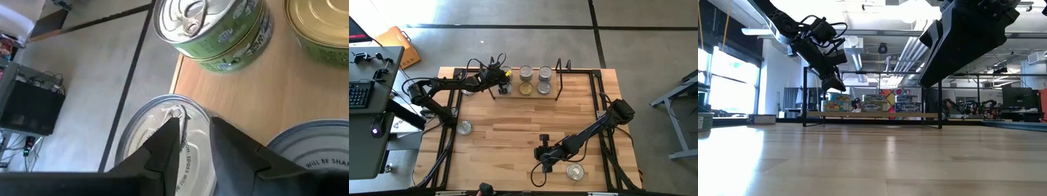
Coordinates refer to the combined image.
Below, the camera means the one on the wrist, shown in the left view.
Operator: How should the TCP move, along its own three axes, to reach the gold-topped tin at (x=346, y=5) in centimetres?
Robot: 9.1 cm to the right, 5.8 cm up and 4.4 cm forward, gripper frame.
